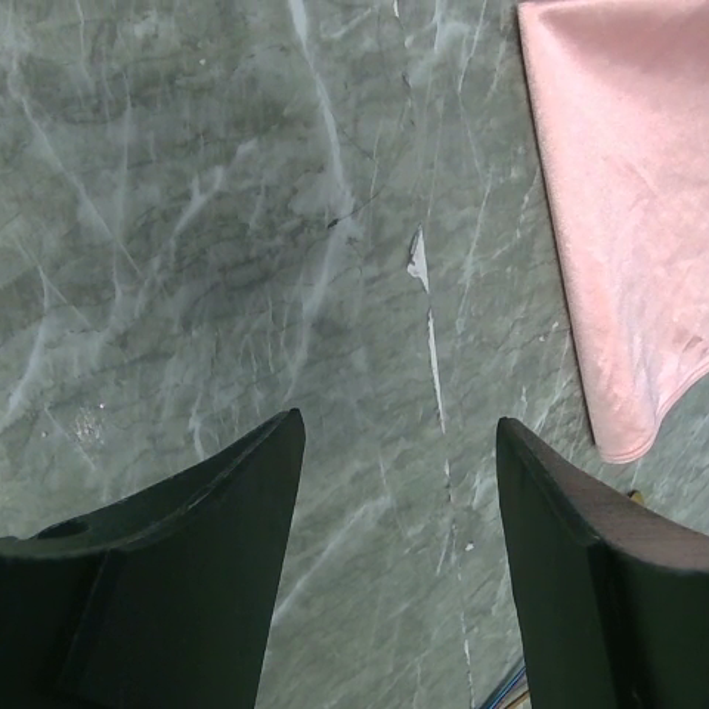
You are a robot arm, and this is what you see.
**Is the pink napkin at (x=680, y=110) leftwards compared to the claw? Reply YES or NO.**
NO.

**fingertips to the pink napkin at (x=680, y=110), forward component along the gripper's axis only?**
0.211m ahead.

